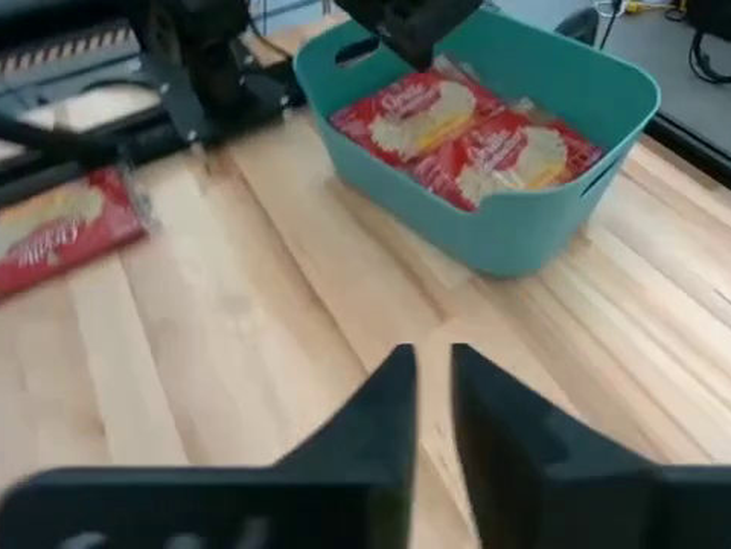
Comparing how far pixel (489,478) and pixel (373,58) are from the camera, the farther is pixel (373,58).
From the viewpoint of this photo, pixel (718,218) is 0.433 meters away.
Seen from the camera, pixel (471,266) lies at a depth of 0.420 meters.
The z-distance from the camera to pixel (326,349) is 0.388 meters.
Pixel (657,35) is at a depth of 2.092 meters.
